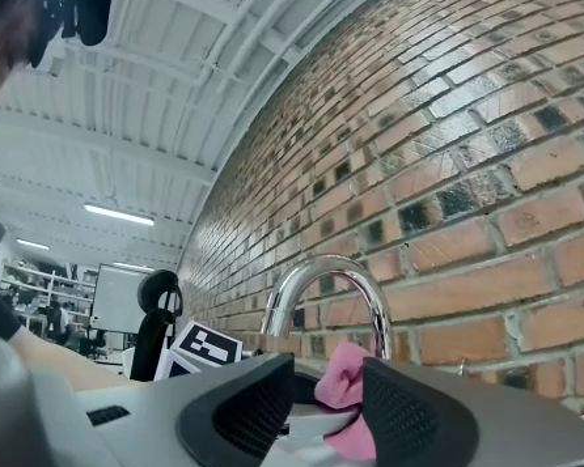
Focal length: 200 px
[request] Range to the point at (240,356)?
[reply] The camera is separated from the point at (240,356) by 7 inches.
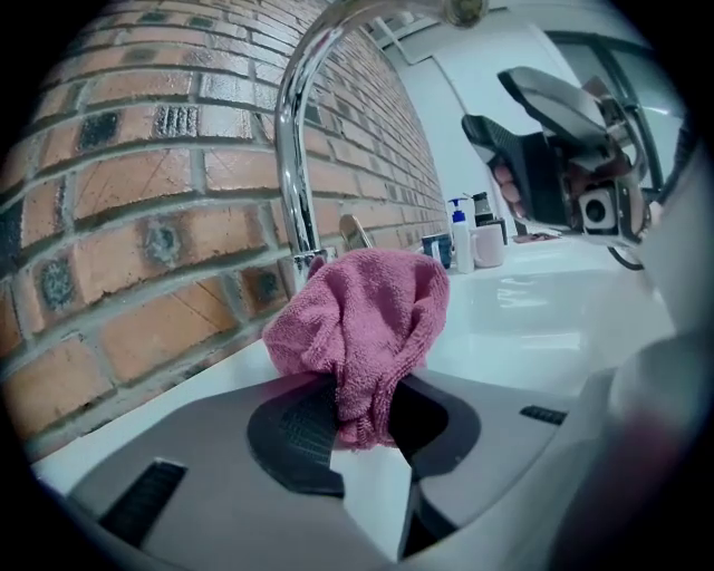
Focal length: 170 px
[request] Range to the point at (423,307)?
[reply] The camera is separated from the point at (423,307) by 3 inches.
